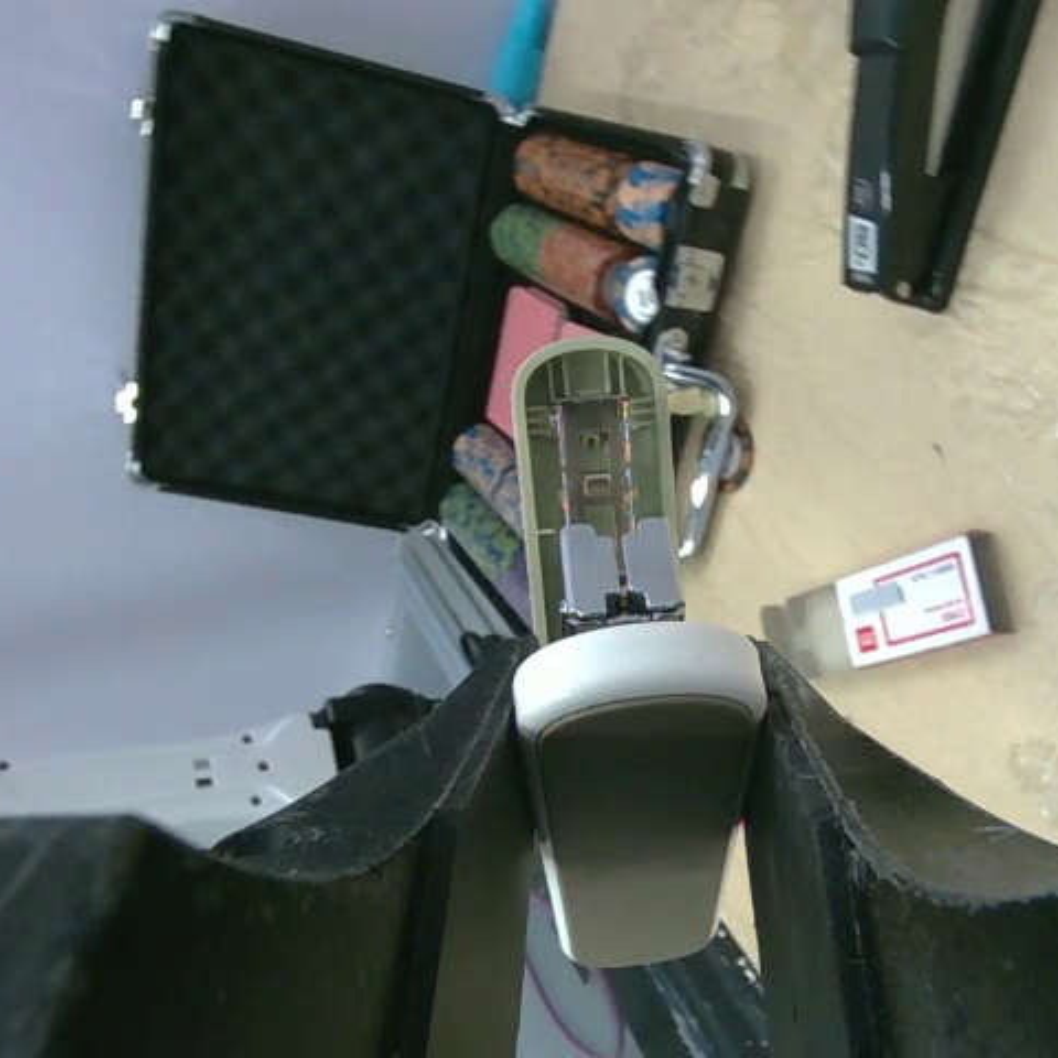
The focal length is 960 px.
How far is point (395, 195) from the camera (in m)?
0.610
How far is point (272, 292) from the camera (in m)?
0.621
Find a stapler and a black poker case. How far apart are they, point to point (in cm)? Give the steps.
Stapler: at (940, 49), depth ~ 32.1 cm
Black poker case: at (325, 285), depth ~ 62.6 cm
Difference in the image plane ~ 31.1 cm
Depth difference = 62.6 - 32.1 = 30.5 cm
Straight-line distance = sqrt(difference in the image plane**2 + depth difference**2) = sqrt(31.1**2 + 30.5**2) = 43.6 cm
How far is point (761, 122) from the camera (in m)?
0.455
